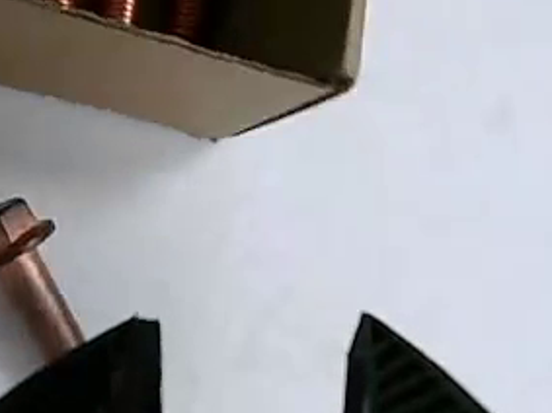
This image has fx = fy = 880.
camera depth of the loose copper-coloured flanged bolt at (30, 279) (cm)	18.0
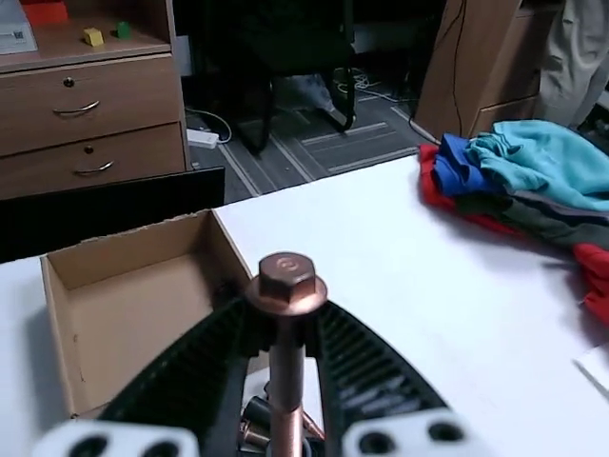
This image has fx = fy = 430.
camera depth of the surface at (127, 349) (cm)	35.8
